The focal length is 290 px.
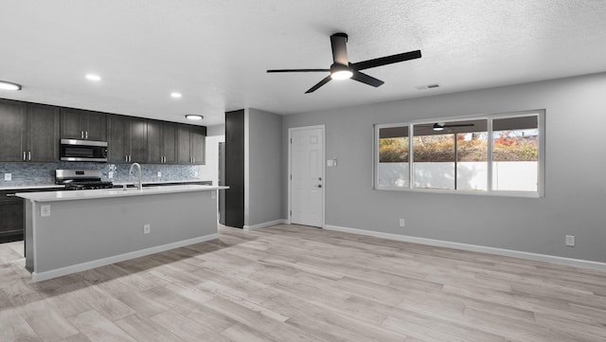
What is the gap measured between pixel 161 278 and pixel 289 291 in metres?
1.47

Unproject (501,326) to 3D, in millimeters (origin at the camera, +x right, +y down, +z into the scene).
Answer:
(1550, 1213, 2262)

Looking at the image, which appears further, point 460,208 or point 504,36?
point 460,208

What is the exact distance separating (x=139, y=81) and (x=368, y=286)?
3.94 meters

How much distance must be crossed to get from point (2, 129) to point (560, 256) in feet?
28.3

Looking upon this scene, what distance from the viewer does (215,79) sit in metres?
3.91

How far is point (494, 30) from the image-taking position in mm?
2521

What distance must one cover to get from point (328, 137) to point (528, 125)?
3197 mm

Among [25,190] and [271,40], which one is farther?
[25,190]

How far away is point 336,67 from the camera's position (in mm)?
2523

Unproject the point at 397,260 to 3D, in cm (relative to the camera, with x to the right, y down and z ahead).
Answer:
(126, 119, 386)

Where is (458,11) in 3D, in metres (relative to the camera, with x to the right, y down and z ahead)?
(1.20, -1.23, 2.23)

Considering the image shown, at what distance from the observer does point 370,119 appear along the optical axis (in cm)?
531

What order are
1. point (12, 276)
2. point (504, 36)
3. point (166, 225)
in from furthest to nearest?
point (166, 225), point (12, 276), point (504, 36)

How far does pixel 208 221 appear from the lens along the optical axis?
195 inches

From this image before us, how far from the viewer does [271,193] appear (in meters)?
6.24

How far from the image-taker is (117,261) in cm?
373

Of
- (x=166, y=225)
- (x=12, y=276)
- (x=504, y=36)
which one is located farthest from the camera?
(x=166, y=225)

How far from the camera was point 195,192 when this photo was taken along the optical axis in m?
4.79

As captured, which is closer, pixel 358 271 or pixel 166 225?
pixel 358 271

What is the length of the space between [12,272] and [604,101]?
24.2 ft

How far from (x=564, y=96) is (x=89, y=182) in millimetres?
8045

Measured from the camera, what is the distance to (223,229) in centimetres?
576
